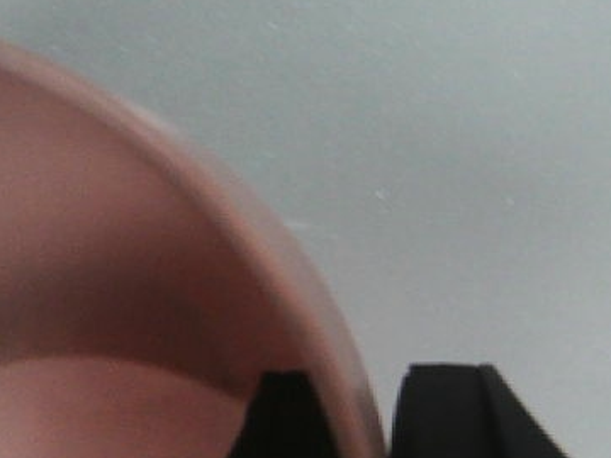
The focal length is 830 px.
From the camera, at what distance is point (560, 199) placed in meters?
0.239

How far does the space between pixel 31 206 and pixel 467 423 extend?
0.257ft

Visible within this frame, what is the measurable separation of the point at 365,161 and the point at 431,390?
143 mm

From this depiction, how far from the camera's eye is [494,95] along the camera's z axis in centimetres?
24.4

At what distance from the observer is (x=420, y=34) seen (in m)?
0.248

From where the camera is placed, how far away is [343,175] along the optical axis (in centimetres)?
24.5

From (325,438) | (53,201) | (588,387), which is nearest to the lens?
(325,438)

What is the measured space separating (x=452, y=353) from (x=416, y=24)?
0.322 feet

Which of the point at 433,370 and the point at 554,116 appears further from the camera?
the point at 554,116

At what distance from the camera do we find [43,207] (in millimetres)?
138

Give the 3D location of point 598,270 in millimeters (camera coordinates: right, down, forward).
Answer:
(84, 12, 236)

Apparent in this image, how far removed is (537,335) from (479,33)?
9.1 cm

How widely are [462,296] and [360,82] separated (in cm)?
7.0

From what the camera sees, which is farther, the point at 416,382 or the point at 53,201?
the point at 53,201

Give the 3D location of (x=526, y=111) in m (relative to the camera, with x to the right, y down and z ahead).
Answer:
(0.065, -0.035, 0.243)

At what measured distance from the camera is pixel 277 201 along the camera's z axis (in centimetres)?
24.6

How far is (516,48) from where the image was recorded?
245 mm

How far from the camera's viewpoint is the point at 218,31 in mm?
255

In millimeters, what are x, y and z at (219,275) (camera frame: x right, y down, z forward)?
(-14, 8, 142)

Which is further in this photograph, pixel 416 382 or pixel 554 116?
pixel 554 116

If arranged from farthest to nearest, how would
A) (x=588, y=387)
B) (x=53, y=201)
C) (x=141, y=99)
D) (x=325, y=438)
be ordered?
(x=141, y=99) > (x=588, y=387) > (x=53, y=201) > (x=325, y=438)

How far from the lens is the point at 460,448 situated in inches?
3.73

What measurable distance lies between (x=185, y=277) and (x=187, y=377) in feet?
0.062
